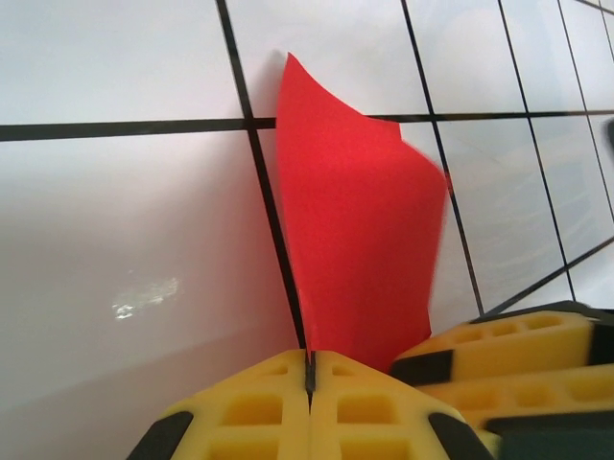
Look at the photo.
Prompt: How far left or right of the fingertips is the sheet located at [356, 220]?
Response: Maybe 17 mm right.

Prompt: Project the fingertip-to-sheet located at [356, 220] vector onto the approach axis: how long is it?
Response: About 59 mm, forward only.

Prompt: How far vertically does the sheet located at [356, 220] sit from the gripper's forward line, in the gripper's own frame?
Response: Nudge it 14 mm up.

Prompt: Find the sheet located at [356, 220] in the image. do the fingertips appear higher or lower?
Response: The fingertips are lower in the image.

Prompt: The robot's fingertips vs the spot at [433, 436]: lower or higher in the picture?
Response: In the picture, the robot's fingertips appear higher than the spot at [433, 436].

